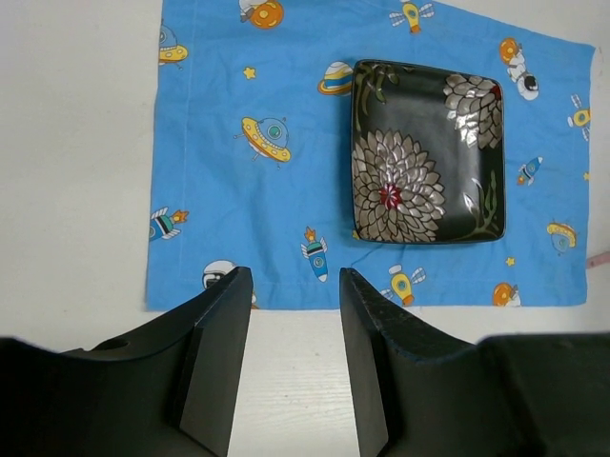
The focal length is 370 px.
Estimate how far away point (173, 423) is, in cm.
6.7
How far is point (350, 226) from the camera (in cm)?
39.3
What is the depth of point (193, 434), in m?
0.077
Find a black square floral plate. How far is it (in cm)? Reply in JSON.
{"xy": [429, 124], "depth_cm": 41.8}
